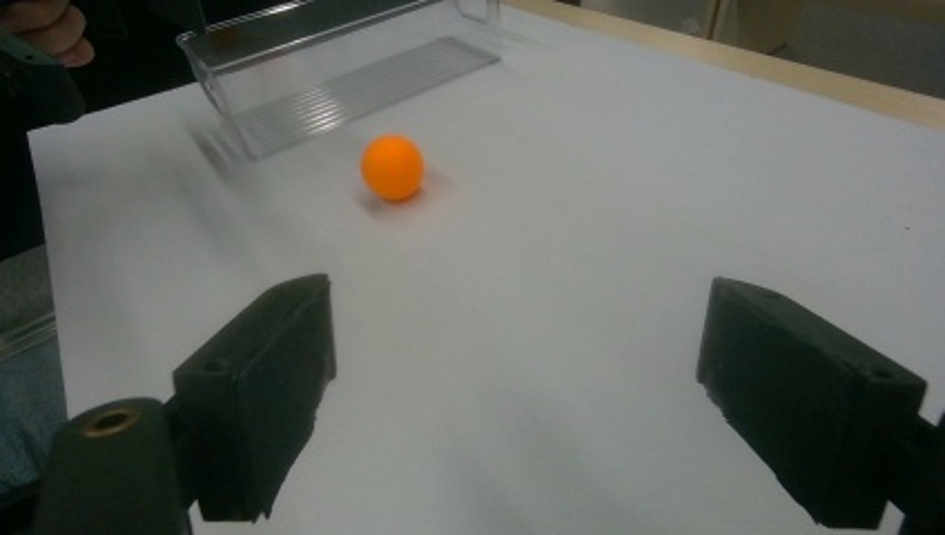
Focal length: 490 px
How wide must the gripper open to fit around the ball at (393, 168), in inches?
1.5in
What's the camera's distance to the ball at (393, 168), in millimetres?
297mm
